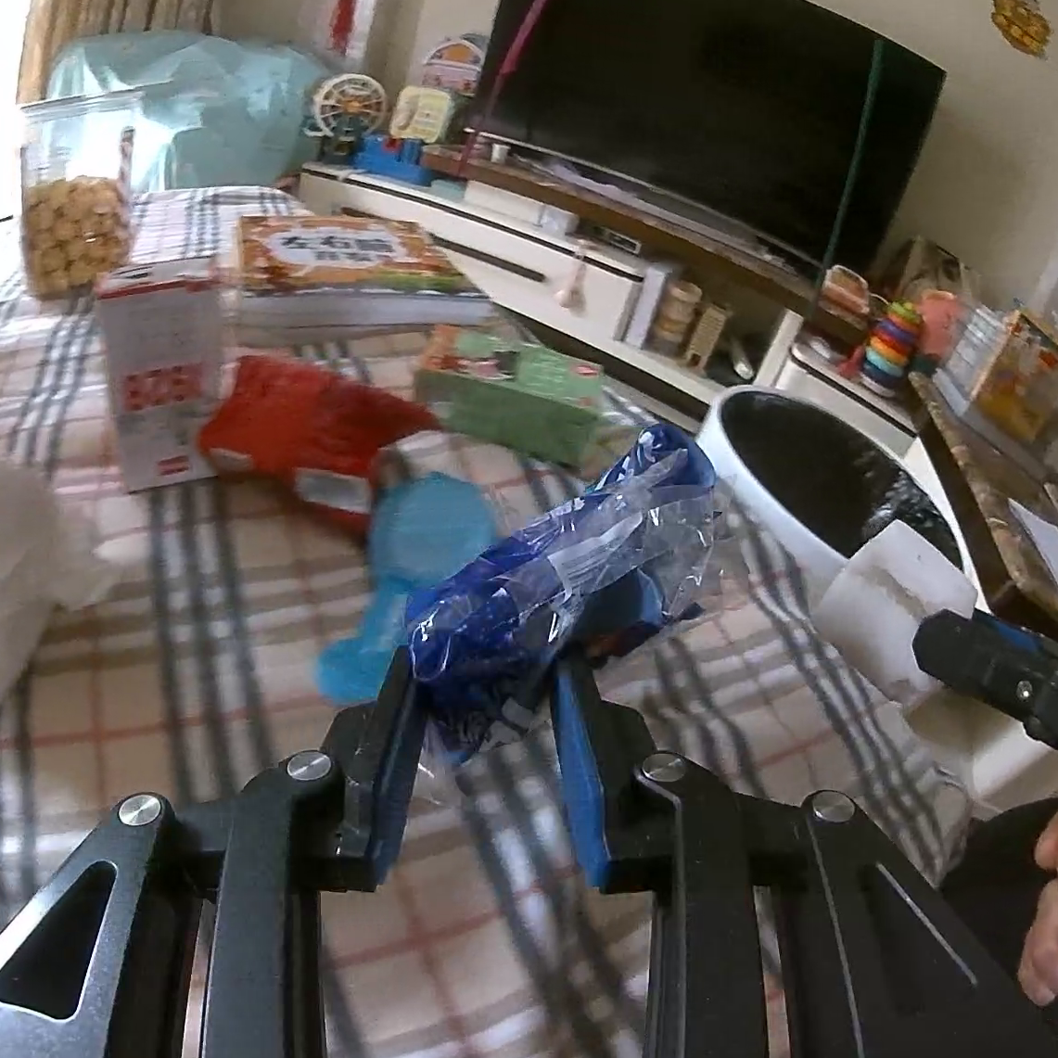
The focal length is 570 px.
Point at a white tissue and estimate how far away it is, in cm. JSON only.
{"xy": [899, 578], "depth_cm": 14.1}
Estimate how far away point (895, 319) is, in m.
1.049
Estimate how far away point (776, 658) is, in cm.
21.0
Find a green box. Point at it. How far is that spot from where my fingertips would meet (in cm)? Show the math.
Where the fingertips would meet: at (481, 665), depth ≈ 13.1 cm
Green box: at (529, 398), depth ≈ 24.4 cm
Ahead = object depth - fingertip depth = 24.4 - 13.1 = 11.3 cm
Right of the fingertips ≈ 2.0 cm
Down from the fingertips ≈ -8.6 cm
Straight-line distance = √(ahead² + right² + down²) = √(11.3² + 2.0² + (-8.6)²) = 14.3 cm
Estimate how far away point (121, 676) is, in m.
0.149
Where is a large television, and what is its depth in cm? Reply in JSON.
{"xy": [714, 88], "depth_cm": 106.3}
